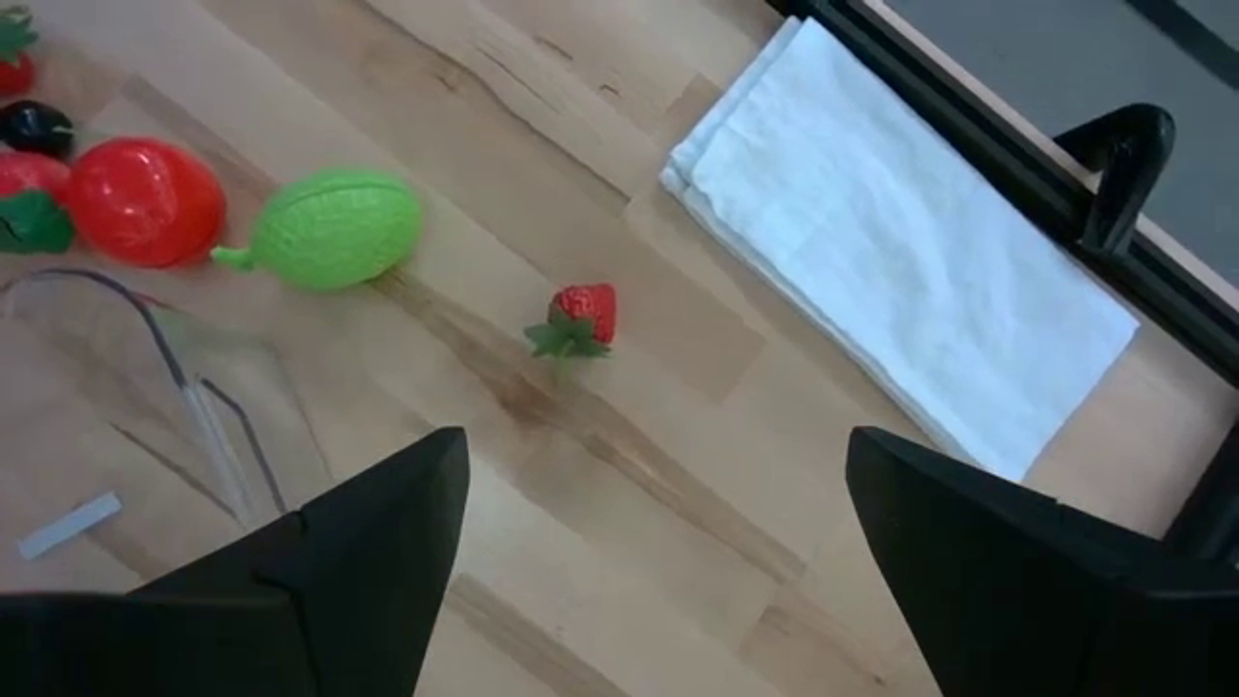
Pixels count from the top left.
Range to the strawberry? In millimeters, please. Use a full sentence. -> The image puts the strawberry at a depth of 274mm.
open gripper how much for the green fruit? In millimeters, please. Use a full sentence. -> The green fruit has a width of 47mm.
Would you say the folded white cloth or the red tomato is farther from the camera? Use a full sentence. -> Checking the folded white cloth against the red tomato, the farther from the camera turns out to be the folded white cloth.
